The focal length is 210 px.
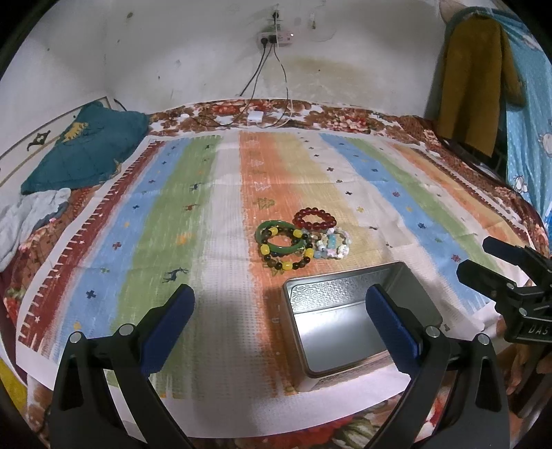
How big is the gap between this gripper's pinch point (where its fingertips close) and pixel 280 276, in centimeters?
14.9

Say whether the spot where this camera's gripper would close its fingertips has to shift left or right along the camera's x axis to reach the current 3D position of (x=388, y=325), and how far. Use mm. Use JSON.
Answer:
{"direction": "right", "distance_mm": 49}

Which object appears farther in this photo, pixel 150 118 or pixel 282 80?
pixel 282 80

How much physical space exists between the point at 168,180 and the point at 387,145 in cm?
87.6

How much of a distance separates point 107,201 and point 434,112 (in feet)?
6.163

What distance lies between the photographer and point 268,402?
0.491 ft

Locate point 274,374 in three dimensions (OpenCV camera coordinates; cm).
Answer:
(-0.5, 14.4, 17.4)

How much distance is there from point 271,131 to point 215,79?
51.0cm

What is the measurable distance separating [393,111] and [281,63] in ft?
2.541

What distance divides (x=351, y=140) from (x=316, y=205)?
540 millimetres

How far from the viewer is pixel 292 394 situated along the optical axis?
15.7 centimetres

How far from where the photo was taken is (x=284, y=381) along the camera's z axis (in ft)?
0.553

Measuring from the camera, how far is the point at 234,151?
0.601 metres

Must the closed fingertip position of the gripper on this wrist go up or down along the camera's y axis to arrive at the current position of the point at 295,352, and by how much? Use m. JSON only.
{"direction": "down", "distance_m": 0.062}

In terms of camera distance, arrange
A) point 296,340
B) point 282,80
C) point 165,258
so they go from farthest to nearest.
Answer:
point 282,80 > point 165,258 > point 296,340

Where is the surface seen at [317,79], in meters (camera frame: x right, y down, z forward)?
(0.208, -0.815, 0.944)

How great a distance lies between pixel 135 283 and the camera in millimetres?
236

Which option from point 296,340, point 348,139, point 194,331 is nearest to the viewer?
point 296,340

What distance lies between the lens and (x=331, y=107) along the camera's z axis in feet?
3.348

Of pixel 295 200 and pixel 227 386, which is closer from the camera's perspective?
pixel 227 386

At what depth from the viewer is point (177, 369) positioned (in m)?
0.161

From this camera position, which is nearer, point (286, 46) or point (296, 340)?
point (296, 340)

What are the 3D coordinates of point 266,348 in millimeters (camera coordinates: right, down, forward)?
(-14, 125, 197)

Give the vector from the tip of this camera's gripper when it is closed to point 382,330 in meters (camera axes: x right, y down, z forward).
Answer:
(0.049, 0.014, -0.046)

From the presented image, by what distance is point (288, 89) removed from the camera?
970mm

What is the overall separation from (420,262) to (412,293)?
0.145 m

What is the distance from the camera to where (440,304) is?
233mm
